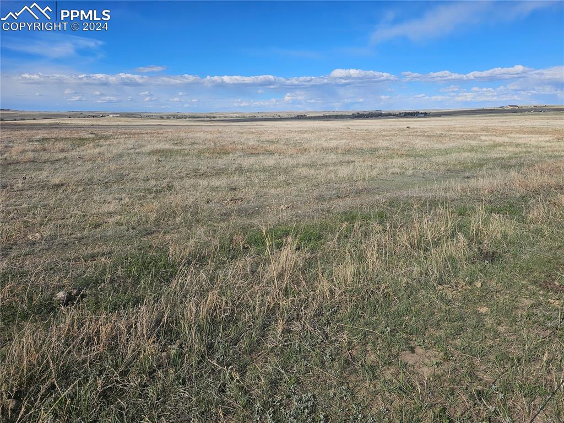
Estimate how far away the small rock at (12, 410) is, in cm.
310.2
